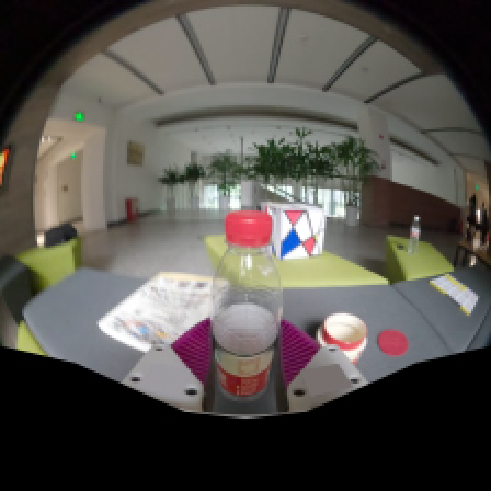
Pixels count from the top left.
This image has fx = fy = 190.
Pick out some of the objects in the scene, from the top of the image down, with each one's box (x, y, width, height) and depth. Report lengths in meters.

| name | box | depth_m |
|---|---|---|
| green potted plant | [333, 136, 48, 90] | 3.211 |
| framed picture | [127, 140, 18, 27] | 4.068 |
| green potted plant | [206, 153, 35, 55] | 5.497 |
| green potted plant | [184, 162, 22, 46] | 5.511 |
| green potted plant | [158, 167, 24, 43] | 5.535 |
| red fire extinguisher box | [125, 197, 13, 24] | 4.131 |
| colorful geometric box | [261, 202, 63, 57] | 0.752 |
| green bench | [204, 235, 184, 52] | 0.674 |
| newspaper | [99, 274, 114, 79] | 0.421 |
| white red cup | [318, 313, 50, 51] | 0.267 |

